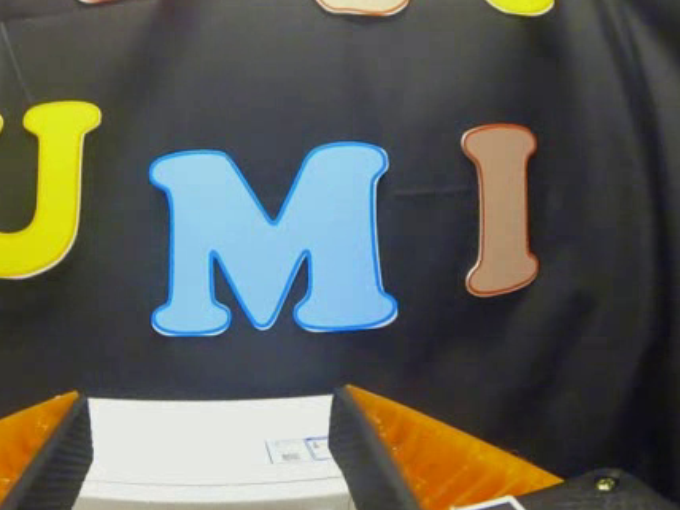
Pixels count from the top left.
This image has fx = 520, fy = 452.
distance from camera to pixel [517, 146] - 31 inches
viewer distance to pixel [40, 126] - 26 inches
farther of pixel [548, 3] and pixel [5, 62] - pixel [548, 3]
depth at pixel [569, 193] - 32 inches
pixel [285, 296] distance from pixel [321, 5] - 21 inches
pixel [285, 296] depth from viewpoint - 28 inches
